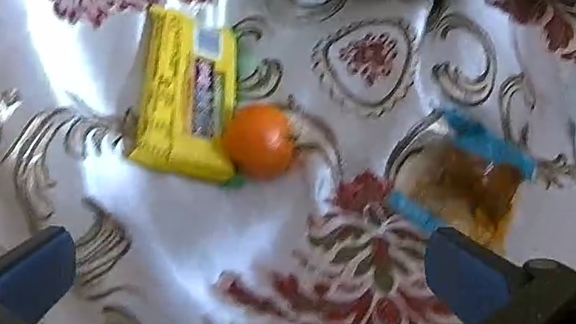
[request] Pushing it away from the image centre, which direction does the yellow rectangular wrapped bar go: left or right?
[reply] left
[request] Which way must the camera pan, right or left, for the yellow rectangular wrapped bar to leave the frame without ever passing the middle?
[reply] right
